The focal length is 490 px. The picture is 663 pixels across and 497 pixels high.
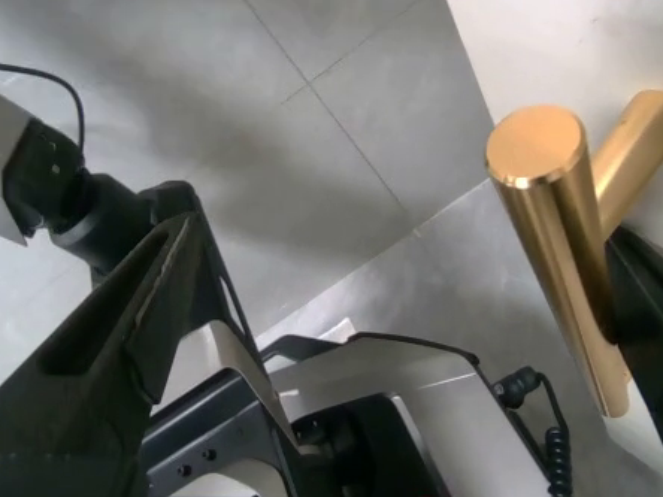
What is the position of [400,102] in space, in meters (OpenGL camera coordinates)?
(0.099, 0.207, -0.684)

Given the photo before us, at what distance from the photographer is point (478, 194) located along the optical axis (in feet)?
2.81

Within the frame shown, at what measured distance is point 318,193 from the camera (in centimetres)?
77.3

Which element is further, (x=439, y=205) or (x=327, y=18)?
(x=439, y=205)

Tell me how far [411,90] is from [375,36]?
0.10 m

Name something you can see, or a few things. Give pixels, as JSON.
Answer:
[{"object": "handle", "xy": [569, 258]}]

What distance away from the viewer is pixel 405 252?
2.917 ft

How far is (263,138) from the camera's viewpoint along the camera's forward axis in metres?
0.68

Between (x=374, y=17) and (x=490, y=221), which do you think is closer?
(x=374, y=17)

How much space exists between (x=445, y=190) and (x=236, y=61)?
41.1cm

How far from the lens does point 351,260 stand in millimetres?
905

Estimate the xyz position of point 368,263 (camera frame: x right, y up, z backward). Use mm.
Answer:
(71, -28, -937)

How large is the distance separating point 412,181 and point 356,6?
1.003ft

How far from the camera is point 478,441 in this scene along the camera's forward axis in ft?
1.82

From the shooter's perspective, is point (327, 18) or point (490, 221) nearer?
point (327, 18)

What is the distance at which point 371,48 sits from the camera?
61.5 cm

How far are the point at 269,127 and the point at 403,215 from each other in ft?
0.98

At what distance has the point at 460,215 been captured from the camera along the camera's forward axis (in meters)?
0.86
